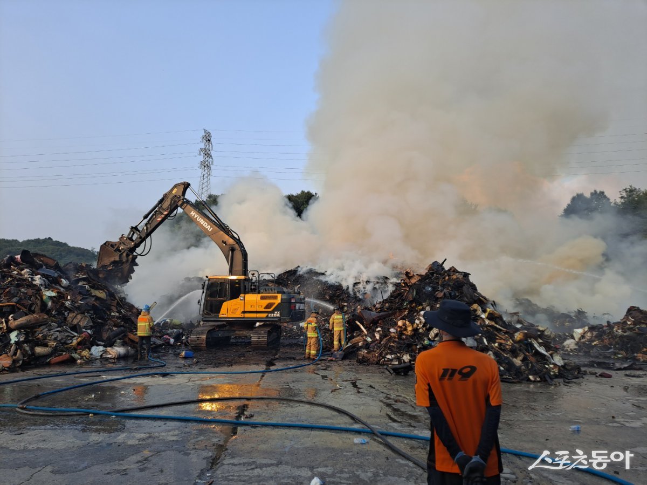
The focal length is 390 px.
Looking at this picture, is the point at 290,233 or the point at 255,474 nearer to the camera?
the point at 255,474

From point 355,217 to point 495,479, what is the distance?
910 inches

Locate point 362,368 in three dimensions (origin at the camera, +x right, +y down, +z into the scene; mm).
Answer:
(1012, 3268, 10125)

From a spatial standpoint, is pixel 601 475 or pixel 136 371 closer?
pixel 601 475

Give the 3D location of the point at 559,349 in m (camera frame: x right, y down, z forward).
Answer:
(8.01, 3.63, 13.28)

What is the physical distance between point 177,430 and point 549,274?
2275 centimetres

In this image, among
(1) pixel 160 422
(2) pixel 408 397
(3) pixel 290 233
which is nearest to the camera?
(1) pixel 160 422

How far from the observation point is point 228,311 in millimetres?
13141

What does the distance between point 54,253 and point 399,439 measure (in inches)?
2442

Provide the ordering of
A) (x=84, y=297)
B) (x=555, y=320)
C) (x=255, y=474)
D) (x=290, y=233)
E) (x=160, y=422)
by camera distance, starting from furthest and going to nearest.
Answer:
(x=290, y=233) → (x=555, y=320) → (x=84, y=297) → (x=160, y=422) → (x=255, y=474)

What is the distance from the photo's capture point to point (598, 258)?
77.0ft

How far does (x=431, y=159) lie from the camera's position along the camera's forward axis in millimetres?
25844

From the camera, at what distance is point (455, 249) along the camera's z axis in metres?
23.7

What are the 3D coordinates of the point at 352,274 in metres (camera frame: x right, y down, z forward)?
(1.50, 1.68, 20.27)

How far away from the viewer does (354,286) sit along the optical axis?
775 inches

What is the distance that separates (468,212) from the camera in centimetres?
2564

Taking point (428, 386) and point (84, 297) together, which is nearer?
point (428, 386)

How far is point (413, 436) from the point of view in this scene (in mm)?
4875

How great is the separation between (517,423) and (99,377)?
8.57m

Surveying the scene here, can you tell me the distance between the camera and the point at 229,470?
4.05 metres

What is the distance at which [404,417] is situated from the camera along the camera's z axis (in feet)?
19.3

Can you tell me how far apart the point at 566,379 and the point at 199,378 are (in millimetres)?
8296

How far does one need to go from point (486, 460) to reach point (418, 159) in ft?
80.5
